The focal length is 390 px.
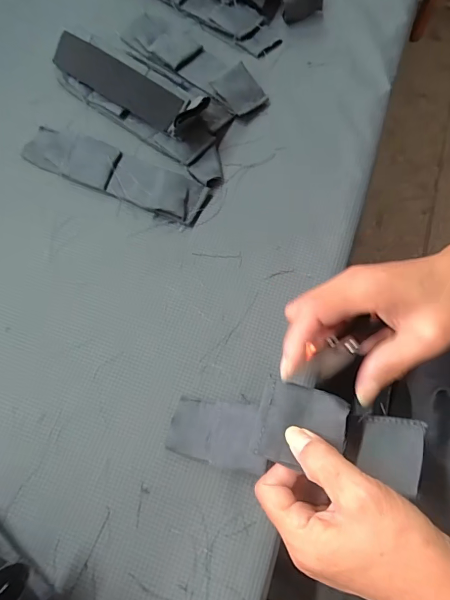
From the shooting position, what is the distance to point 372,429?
23.5 cm

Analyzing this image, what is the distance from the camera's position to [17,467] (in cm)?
31.3

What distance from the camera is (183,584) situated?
0.276 meters

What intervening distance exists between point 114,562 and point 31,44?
0.594 metres

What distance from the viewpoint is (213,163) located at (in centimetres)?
40.4

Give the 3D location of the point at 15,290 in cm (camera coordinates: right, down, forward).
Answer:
(-19.6, -0.8, 36.9)

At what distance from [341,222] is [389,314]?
188 millimetres

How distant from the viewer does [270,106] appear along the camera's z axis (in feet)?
1.456

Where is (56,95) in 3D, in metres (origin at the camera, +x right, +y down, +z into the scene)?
(-0.202, -0.245, 0.476)

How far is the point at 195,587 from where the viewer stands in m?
0.275

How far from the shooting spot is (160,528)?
0.289 m

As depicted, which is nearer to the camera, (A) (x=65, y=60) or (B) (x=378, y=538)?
(B) (x=378, y=538)

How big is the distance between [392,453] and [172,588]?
0.187 m

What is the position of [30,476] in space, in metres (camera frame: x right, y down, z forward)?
(-0.155, 0.141, 0.310)

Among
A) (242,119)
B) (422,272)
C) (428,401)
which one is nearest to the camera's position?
(422,272)

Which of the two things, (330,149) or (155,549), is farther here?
(330,149)

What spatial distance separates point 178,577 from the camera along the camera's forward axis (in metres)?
0.278

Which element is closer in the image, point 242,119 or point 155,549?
point 155,549

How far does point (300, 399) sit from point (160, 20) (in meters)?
0.516

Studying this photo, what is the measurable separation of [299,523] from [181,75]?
463 millimetres

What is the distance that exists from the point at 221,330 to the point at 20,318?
18.5 centimetres

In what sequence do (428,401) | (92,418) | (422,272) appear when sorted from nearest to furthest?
(422,272)
(428,401)
(92,418)

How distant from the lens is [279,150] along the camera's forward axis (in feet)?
1.373
